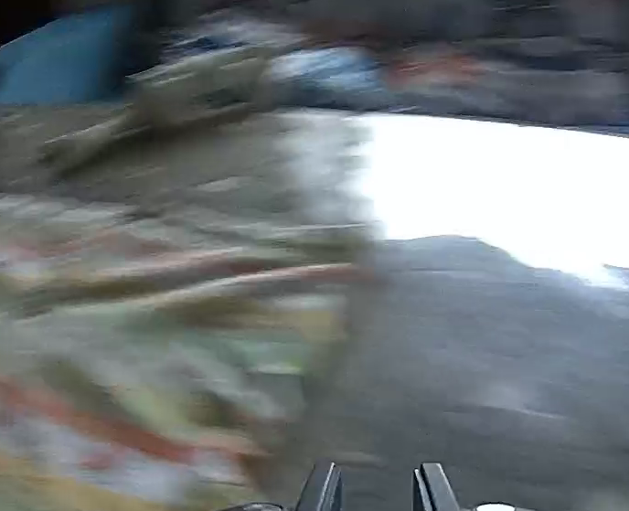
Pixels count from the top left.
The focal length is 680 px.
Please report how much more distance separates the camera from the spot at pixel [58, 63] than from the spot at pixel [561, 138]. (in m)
0.99
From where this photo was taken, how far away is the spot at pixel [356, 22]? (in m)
1.65
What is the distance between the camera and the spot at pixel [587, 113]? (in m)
1.46
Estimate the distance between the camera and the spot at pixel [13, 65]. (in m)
1.36
